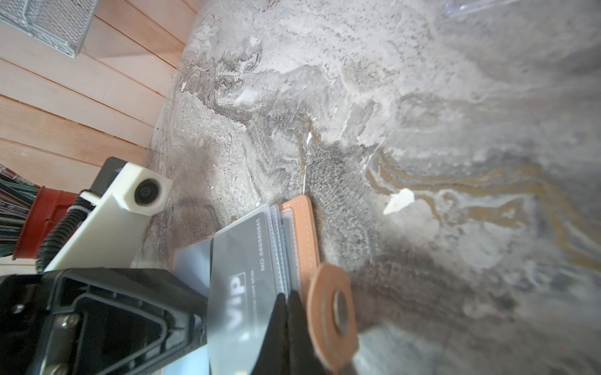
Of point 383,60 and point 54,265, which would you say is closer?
point 383,60

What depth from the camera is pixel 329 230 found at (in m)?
0.102

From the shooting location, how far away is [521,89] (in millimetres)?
69

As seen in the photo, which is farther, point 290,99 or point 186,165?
point 186,165

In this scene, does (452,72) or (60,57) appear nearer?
(452,72)

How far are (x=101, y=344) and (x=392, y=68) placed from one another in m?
0.208

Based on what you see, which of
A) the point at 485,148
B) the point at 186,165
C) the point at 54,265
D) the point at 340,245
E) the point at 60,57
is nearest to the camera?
the point at 485,148

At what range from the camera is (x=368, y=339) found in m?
0.079

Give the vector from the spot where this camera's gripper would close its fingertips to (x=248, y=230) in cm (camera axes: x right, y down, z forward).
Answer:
(-2.2, -2.5, 3.2)

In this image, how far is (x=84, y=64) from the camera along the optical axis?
39.5 centimetres

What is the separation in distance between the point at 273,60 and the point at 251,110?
1.72 inches

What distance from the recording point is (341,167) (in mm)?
107

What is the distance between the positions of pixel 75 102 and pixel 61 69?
0.052 meters

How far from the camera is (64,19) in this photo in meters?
0.292

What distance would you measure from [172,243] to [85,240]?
9.2cm

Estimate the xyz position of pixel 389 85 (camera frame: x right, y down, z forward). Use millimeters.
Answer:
(50, -44, 100)

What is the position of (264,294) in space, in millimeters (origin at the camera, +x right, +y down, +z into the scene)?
(-11, 52, 106)

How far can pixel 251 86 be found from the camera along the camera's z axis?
0.637 feet

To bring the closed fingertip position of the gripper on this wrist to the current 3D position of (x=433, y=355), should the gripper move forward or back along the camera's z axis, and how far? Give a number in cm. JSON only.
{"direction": "back", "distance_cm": 2.8}

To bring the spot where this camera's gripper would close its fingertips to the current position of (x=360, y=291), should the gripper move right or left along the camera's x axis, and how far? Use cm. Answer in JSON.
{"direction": "right", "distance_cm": 3.1}

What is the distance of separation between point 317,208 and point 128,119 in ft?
1.703

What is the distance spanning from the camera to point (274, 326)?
7.1 cm

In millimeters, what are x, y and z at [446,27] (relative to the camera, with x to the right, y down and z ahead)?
(68, -63, 89)

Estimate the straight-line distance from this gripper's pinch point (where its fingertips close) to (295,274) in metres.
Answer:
0.013

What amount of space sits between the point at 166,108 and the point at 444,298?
463 mm

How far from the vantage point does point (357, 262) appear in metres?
0.089

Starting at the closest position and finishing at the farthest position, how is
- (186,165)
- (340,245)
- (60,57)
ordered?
1. (340,245)
2. (186,165)
3. (60,57)
